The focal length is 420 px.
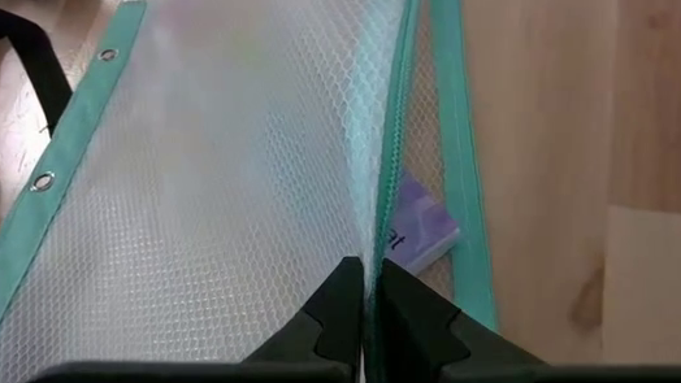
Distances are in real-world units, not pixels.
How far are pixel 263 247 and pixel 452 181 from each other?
99mm

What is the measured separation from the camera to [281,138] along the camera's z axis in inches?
8.96

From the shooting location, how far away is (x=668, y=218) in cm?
17.8

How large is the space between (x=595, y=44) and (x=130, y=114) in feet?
0.894

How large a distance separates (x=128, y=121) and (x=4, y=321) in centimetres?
13.4

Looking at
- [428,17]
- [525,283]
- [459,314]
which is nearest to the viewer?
[459,314]

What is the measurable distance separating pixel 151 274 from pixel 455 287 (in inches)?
6.09

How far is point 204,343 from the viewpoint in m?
0.193

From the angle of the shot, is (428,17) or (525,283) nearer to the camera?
(525,283)

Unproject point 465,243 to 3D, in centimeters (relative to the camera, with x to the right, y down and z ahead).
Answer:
(5.6, 2.4, 19.1)

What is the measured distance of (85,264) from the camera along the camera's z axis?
0.230 meters

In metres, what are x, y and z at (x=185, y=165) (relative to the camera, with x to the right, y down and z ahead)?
(-0.091, -0.015, 0.244)

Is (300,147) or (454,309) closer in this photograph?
(454,309)

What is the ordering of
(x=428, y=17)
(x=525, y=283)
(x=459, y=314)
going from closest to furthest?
(x=459, y=314)
(x=525, y=283)
(x=428, y=17)

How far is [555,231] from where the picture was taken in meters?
0.188

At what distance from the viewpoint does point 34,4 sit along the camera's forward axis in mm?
372

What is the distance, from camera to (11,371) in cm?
20.5

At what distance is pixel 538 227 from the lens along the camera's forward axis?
190 mm

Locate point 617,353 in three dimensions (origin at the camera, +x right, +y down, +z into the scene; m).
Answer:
(0.109, 0.064, 0.165)

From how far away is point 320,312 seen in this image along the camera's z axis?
0.072m

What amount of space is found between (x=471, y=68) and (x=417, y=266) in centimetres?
11.5

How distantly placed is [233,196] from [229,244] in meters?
0.027
